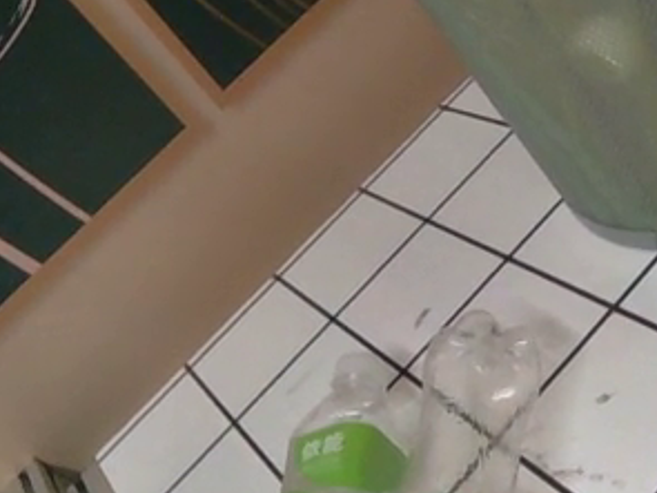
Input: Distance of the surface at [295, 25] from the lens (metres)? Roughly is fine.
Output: 0.77 metres
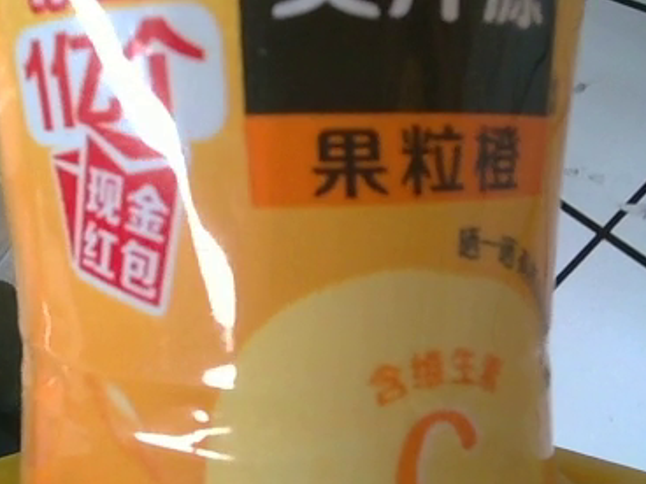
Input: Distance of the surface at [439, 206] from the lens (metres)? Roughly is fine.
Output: 0.05 metres
